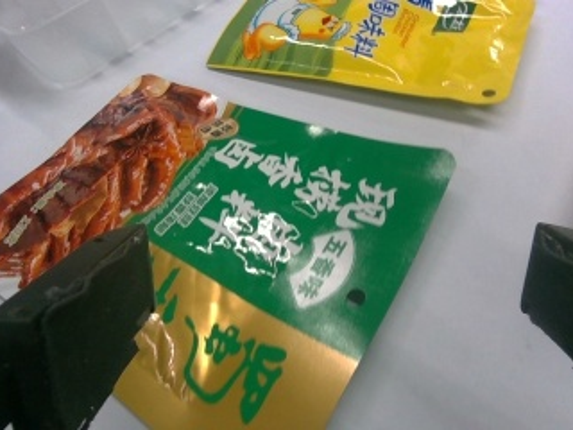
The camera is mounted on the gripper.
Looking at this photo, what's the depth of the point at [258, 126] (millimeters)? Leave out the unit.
228
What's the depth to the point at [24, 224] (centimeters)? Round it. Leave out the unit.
22
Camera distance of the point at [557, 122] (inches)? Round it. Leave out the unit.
8
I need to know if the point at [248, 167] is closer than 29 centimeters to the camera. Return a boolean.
true
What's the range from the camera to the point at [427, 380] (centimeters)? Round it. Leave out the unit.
14
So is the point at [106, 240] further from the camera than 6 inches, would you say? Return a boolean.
false
